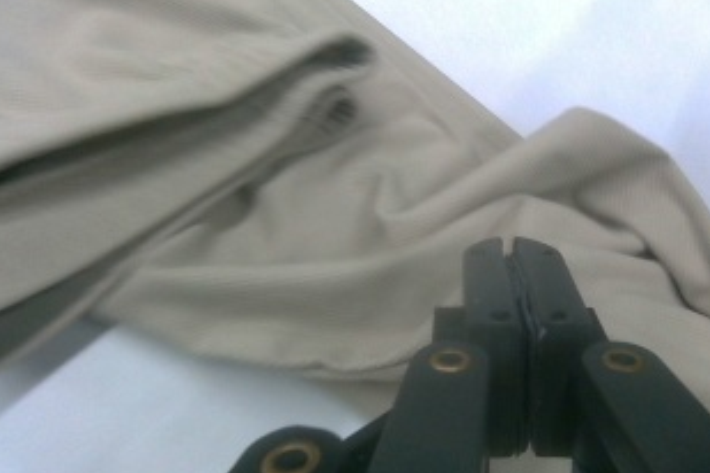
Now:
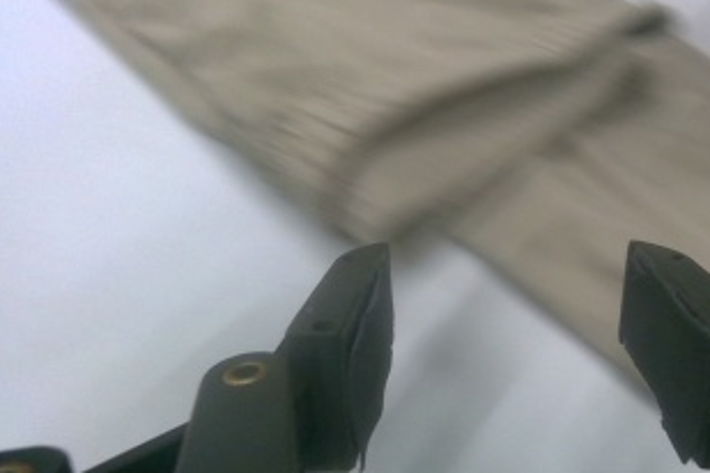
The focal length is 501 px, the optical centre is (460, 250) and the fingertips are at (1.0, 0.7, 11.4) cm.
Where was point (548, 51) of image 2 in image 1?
[203, 87]
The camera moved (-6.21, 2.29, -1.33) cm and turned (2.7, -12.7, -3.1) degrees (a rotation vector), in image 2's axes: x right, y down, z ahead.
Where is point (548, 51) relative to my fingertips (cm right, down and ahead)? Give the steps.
Same point in image 1: (203, 87)
Lens distortion: small
Corrected for the turn = (203, 87) rotated by (-2.7, 12.7, 3.1) degrees = (341, 115)
Shift in x = 341 - 548 = -207 px
Pixels from centre = 341 - 460 = -119 px
Depth = (focal length * move right - pixels from centre * move ahead) / shift = (501 * (-6.21) - (-119) * (-1.33)) / (-207) = (-3111.21 - 158.27) / (-207) = -3269.48 / (-207) = 15.8 cm
Right of the camera = (x - centre x) * depth / focal length = (548 - 460) * 15.8 / 501 = 2.8 cm
Down from the camera = (y - centre y) * depth / focal length = (51 - 250) * 15.8 / 501 = -6.3 cm
From the fingertips = (right, down, depth) - fingertips = (2.8, -6.3, 15.8) - (1.0, 0.7, 11.4) = (1.8, -7.0, 4.4) cm
Between the fingers? no
